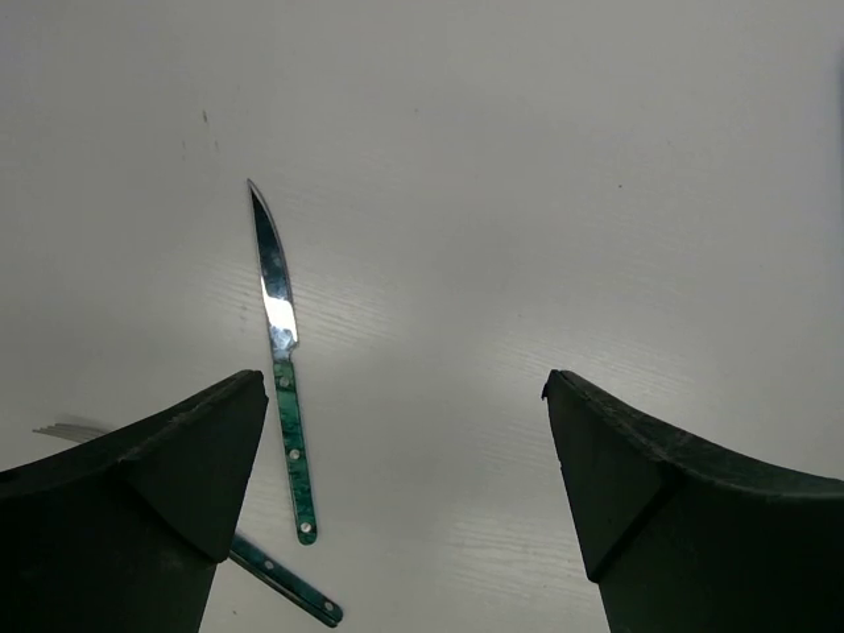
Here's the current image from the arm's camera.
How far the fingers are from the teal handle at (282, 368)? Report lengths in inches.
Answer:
The straight-line distance between the gripper tips and the teal handle at (282, 368) is 7.8 in.
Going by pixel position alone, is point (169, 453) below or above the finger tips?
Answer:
Point (169, 453) appears below the finger tips in the picture.
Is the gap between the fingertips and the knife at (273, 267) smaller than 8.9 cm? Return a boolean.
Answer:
False
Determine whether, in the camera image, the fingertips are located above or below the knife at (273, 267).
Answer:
The fingertips appear below the knife at (273, 267) in the camera image.
